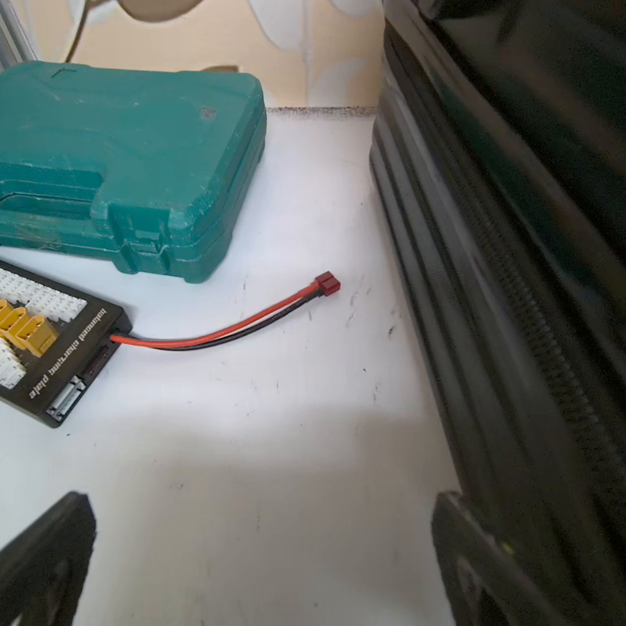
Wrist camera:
[request] I'm trying to aim at the teal tool case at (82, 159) — tell me the sideways and up/down shift. Give it in metres. A rough figure will do.
[reply] left 0.12m and up 0.07m
